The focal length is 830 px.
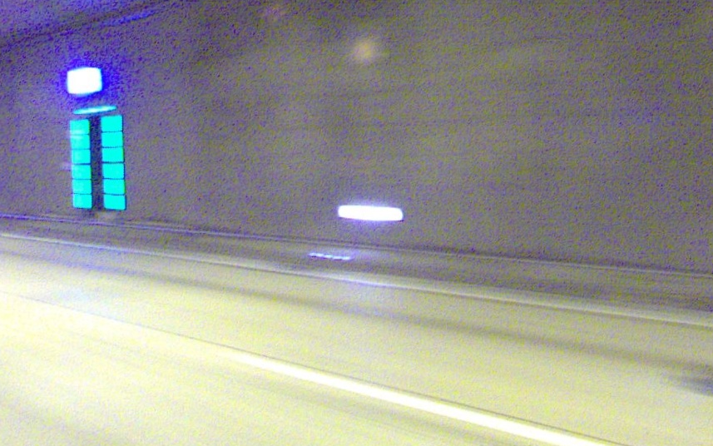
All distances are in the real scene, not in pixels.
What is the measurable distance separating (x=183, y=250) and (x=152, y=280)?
405 centimetres

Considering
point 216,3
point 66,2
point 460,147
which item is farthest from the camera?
point 66,2

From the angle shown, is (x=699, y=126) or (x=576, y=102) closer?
(x=699, y=126)

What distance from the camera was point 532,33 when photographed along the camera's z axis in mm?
10659

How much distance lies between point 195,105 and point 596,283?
34.4ft

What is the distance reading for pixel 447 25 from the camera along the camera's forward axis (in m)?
11.8

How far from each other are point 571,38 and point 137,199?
1212 centimetres

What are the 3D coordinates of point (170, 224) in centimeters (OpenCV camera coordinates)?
(-386, -1, 1855)

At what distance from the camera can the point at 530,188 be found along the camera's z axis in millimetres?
10883

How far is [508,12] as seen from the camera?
431 inches

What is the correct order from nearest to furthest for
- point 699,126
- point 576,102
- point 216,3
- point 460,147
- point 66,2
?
1. point 699,126
2. point 576,102
3. point 460,147
4. point 216,3
5. point 66,2

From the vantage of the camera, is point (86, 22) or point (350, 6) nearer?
point (350, 6)

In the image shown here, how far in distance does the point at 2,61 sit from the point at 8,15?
395 centimetres

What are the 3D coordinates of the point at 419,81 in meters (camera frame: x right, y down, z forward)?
(0.96, -2.05, 12.35)

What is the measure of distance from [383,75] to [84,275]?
203 inches

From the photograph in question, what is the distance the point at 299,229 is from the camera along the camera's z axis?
15.0 meters

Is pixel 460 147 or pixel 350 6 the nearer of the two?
pixel 460 147

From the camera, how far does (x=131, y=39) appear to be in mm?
19295

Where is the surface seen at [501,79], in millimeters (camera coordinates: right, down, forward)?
(1988, -1906, 11143)

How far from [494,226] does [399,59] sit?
10.0 feet

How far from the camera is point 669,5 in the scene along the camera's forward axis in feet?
29.8

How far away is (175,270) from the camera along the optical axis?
41.8ft

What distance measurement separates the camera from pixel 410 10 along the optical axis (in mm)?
12386
